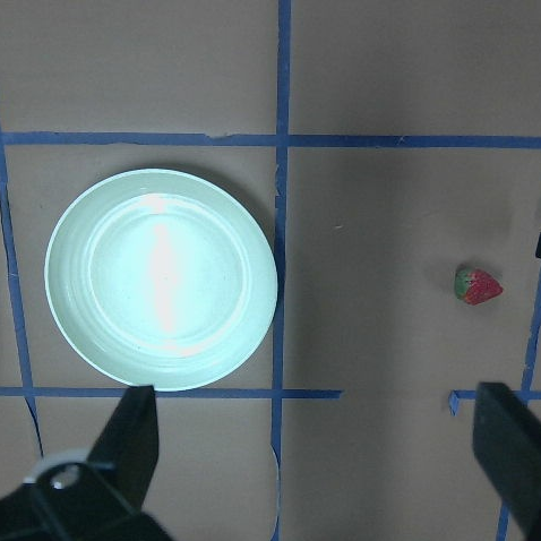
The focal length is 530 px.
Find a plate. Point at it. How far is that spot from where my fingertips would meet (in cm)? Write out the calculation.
Where the fingertips would meet: at (314, 398), depth ≈ 15.9 cm
Plate: at (160, 272), depth ≈ 46.6 cm
Ahead = object depth − fingertip depth = 46.6 − 15.9 = 30.7 cm
Right of the fingertips ≈ -11.3 cm
Down from the fingertips ≈ -3.6 cm
Straight-line distance = √(ahead² + right² + down²) = √(30.7² + (-11.3)² + (-3.6)²) = 32.9 cm
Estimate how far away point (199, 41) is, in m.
0.418
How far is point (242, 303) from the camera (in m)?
0.471
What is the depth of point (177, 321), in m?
0.479
